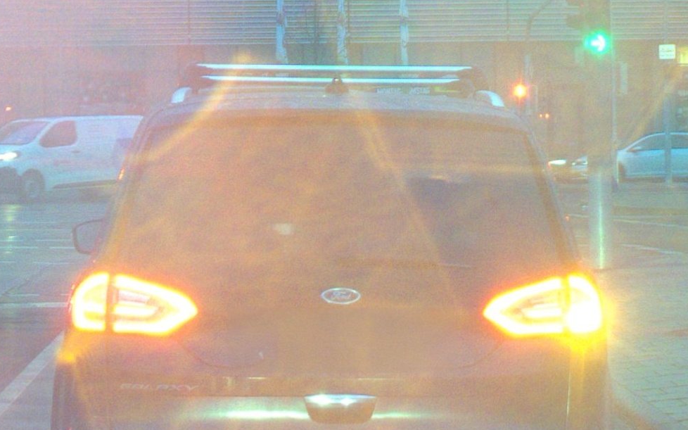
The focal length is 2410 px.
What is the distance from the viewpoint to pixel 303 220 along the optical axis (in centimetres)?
718

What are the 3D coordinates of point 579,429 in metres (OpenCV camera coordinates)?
(0.71, 0.64, 7.22)

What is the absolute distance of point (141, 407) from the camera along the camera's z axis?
7.17 metres

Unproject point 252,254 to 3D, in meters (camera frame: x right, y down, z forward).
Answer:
(-0.27, 0.12, 7.21)

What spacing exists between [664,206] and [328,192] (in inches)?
39.6

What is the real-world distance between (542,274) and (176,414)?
1159 millimetres

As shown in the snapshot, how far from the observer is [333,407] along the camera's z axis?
713 cm

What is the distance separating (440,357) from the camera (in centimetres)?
713

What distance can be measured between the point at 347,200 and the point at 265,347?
0.49m

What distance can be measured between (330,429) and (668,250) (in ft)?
3.76

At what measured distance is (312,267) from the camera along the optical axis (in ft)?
23.6

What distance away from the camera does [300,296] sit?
719 centimetres

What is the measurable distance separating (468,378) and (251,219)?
79 centimetres

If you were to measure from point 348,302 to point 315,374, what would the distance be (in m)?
0.23

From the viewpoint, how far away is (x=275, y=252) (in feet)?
24.2

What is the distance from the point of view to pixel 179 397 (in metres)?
7.18

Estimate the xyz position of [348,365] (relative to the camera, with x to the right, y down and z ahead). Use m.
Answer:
(0.01, 0.44, 7.11)

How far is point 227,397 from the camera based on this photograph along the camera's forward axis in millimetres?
7163
